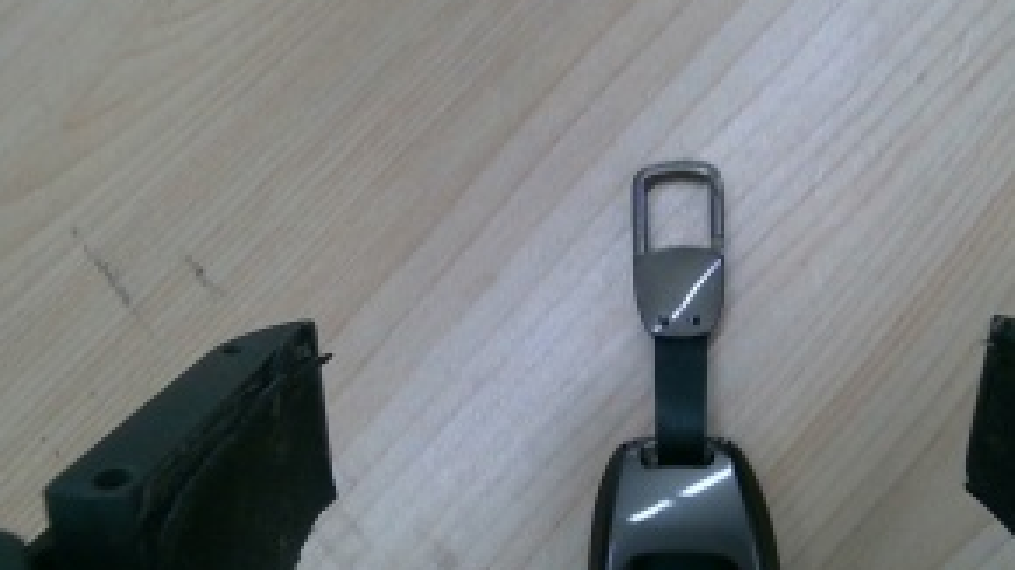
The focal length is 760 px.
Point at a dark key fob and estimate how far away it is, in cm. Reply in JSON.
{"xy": [684, 568], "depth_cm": 16.1}
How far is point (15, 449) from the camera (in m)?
0.208
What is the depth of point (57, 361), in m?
0.209
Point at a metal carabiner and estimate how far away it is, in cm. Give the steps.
Position in the image: (677, 271)
Edge pixels: (635, 250), (722, 250)
Size in the image = 722 - 635 = 87 px
Physical size: about 2.0 cm
Distance = focal length * physical size / size in the image = 760 * 2.0 / 87 = 17.5 cm
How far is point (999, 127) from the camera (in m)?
0.173
